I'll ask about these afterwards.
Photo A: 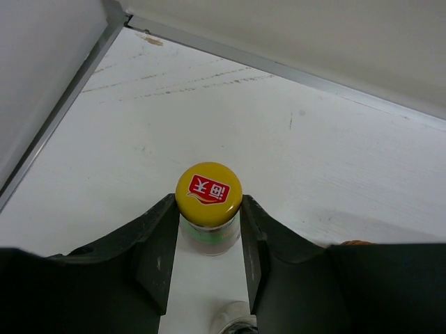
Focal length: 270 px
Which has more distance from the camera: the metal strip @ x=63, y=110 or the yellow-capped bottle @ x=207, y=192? The metal strip.
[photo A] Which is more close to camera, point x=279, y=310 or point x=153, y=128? Point x=279, y=310.
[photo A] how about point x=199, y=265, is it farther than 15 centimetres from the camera Yes.
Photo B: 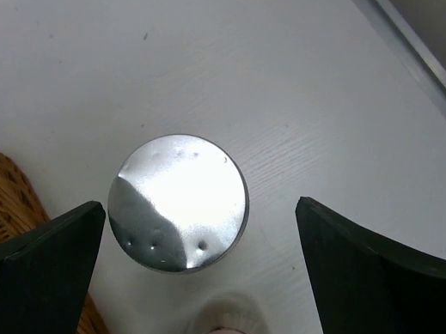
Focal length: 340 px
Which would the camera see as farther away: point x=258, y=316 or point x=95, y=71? Point x=95, y=71.
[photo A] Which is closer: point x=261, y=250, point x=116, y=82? Point x=261, y=250.
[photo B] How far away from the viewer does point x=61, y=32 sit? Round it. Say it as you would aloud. Thirty-two centimetres.
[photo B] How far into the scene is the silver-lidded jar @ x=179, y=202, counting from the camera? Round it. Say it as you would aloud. Fourteen centimetres.
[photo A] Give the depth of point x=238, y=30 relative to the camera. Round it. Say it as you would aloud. Thirty-nine centimetres.
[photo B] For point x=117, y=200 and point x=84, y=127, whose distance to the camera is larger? Point x=84, y=127.
